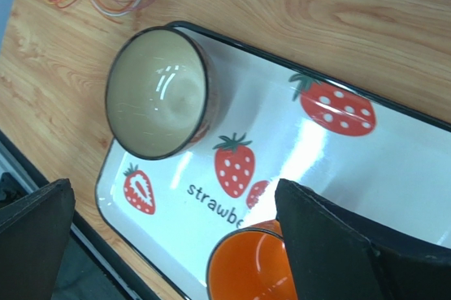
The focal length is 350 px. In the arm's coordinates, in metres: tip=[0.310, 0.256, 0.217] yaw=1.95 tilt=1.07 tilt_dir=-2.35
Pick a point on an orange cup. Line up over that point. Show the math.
Orange cup: pixel (257, 284)
Going straight down, the gripper lands at: (311, 172)
Offset right in the picture ≈ -0.043 m
Offset up in the picture ≈ -0.101 m
Picture right, in the arm's axes = (cos(yaw), sin(yaw)) = (cos(1.95), sin(1.95)) = (-0.370, 0.929)
Picture up, in the arm's axes = (-sin(yaw), cos(yaw)) = (-0.929, -0.370)
Move = offset right × picture right + offset up × picture up = -0.043 × (-0.370, 0.929) + (-0.101) × (-0.929, -0.370) = (0.110, -0.003) m
New position = tip + move = (0.310, 0.256) + (0.110, -0.003) = (0.420, 0.253) m
Length of the move = √(0.110² + (-0.003)²) = 0.110 m
Lined up before the move (within 0.02 m)? 0.110 ≥ 0.02, so no
